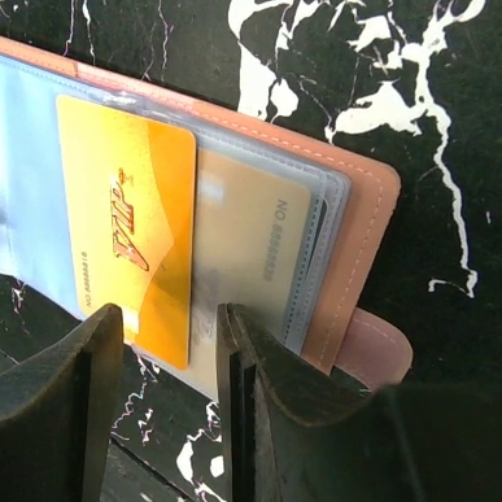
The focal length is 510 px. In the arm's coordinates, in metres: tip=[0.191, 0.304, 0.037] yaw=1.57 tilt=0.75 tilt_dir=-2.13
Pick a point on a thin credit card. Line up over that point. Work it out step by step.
Thin credit card: pixel (127, 162)
Where the gripper would land: (192, 295)
Offset right in the picture ≈ -0.022 m
Offset up in the picture ≈ 0.038 m
Picture right, in the arm's axes = (cos(yaw), sin(yaw)) = (cos(1.57), sin(1.57)) = (0.001, 1.000)
Picture up, in the arm's axes = (-sin(yaw), cos(yaw)) = (-1.000, 0.001)
Move = offset right × picture right + offset up × picture up = -0.022 × (0.001, 1.000) + 0.038 × (-1.000, 0.001) = (-0.038, -0.022) m
Target = tip + move = (0.191, 0.304) + (-0.038, -0.022) = (0.153, 0.282) m
Distance to move = √((-0.038)² + (-0.022)²) = 0.044 m
Lined up before the move (within 0.02 m)? 0.044 ≥ 0.02, so no
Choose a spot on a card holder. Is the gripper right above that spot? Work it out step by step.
Card holder: pixel (16, 81)
Where the gripper would land: (192, 295)
Offset right in the picture ≈ -0.069 m
Offset up in the picture ≈ 0.056 m
Picture right, in the arm's axes = (cos(yaw), sin(yaw)) = (cos(1.57), sin(1.57)) = (0.001, 1.000)
Picture up, in the arm's axes = (-sin(yaw), cos(yaw)) = (-1.000, 0.001)
Move = offset right × picture right + offset up × picture up = -0.069 × (0.001, 1.000) + 0.056 × (-1.000, 0.001) = (-0.056, -0.069) m
Target = tip + move = (0.191, 0.304) + (-0.056, -0.069) = (0.135, 0.235) m
Distance to move = √((-0.056)² + (-0.069)²) = 0.089 m
Lined up (within 0.02 m)? 0.089 ≥ 0.02, so no
